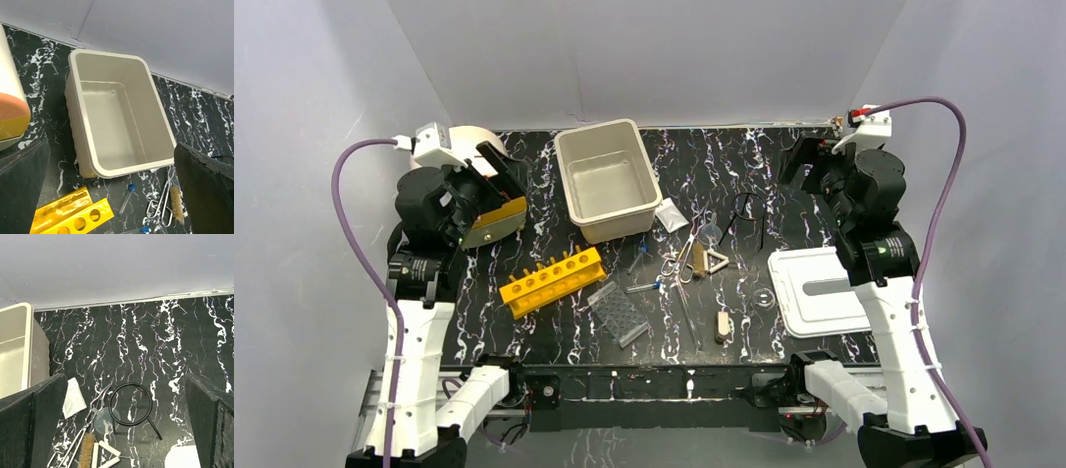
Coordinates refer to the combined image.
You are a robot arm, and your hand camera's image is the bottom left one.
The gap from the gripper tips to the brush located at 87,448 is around 378 mm.
